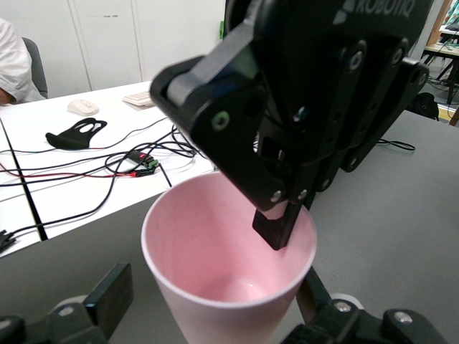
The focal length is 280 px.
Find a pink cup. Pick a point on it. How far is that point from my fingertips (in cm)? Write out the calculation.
Where the fingertips would meet: pixel (214, 280), depth ≈ 16.4 cm
Pink cup: pixel (228, 287), depth ≈ 20.8 cm
Ahead = object depth - fingertip depth = 20.8 - 16.4 = 4.4 cm
Right of the fingertips ≈ 0.8 cm
Down from the fingertips ≈ 2.2 cm
Total distance = sqrt(ahead^2 + right^2 + down^2) = sqrt(4.4^2 + 0.8^2 + 2.2^2) = 5.0 cm
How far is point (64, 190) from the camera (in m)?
0.585
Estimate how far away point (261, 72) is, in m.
0.095
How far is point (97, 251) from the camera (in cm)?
45.7
